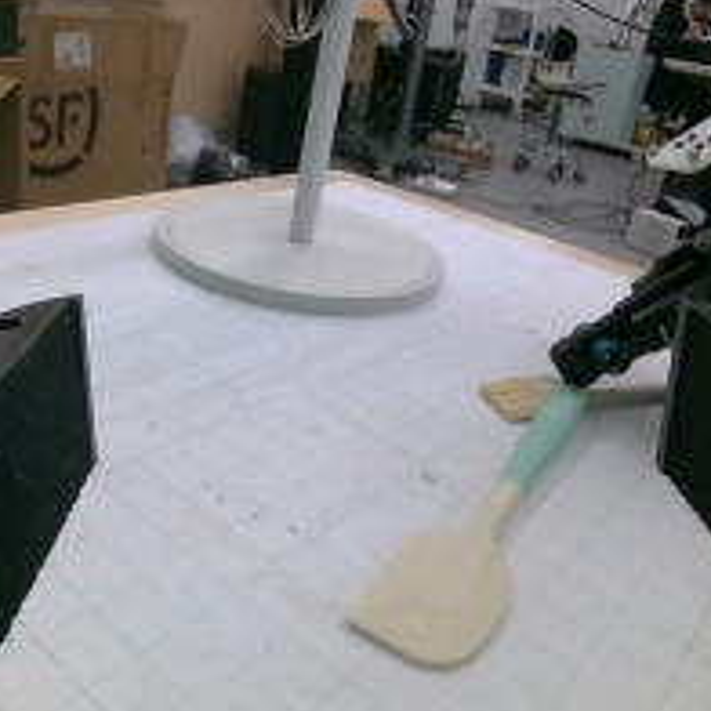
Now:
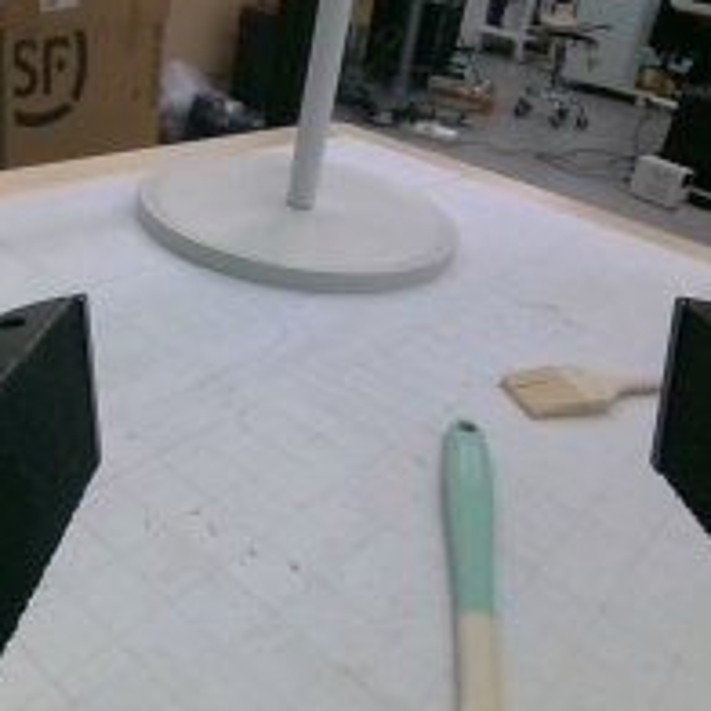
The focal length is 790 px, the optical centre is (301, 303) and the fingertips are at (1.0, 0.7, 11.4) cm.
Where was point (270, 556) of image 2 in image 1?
[272, 521]
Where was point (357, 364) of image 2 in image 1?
[350, 373]
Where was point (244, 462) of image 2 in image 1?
[250, 448]
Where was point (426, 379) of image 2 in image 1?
[411, 386]
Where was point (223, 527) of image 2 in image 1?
[231, 498]
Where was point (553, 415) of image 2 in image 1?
[526, 417]
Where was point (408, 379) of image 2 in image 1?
[395, 386]
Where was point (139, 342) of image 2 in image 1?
[156, 352]
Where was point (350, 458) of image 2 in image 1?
[342, 448]
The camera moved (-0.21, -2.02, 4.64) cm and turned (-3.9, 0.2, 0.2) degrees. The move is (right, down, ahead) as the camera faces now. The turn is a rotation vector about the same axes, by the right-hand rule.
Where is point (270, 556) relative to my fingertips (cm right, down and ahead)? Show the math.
Same point in image 1: (272, 521)
Lens distortion: small
Corrected for the turn = (272, 521) rotated by (3.9, -0.2, -0.2) degrees = (270, 464)
Parallax in y = 464 - 556 = -92 px
Pixels from centre = 464 - 303 = 161 px
Depth = (focal length × move down - pixels from centre × move ahead) / parallax = (790 × (-2.02) - 161 × 4.64) / (-92) = (-1595.8 - 747.04) / (-92) = -2342.84 / (-92) = 25.5 cm
Right of the camera = (x - centre x) × depth / focal length = (270 - 301) × 25.5 / 790 = -1.0 cm
Down from the camera = (y - centre y) × depth / focal length = (556 - 303) × 25.5 / 790 = 8.2 cm
From the fingertips = (right, down, depth) - fingertips = (-1.0, 8.2, 25.5) - (1.0, 0.7, 11.4) = (-2.0, 7.5, 14.1) cm
Would closing now pinch that exact spot? no
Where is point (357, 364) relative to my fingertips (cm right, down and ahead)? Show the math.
Same point in image 1: (350, 373)
Lens distortion: small
Corrected for the turn = (350, 373) rotated by (3.9, -0.2, -0.2) degrees = (347, 319)
Parallax in y = 319 - 364 = -45 px
Pixels from centre = 319 - 303 = 16 px
Depth = (focal length × move down - pixels from centre × move ahead) / parallax = (790 × (-2.02) - 16 × 4.64) / (-45) = (-1595.8 - 74.24) / (-45) = -1670.04 / (-45) = 37.1 cm
Right of the camera = (x - centre x) × depth / focal length = (357 - 301) × 37.1 / 790 = 2.6 cm
Down from the camera = (y - centre y) × depth / focal length = (364 - 303) × 37.1 / 790 = 2.9 cm
From the fingertips = (right, down, depth) - fingertips = (2.6, 2.9, 37.1) - (1.0, 0.7, 11.4) = (1.6, 2.2, 25.7) cm
Would closing now pinch that exact spot? no
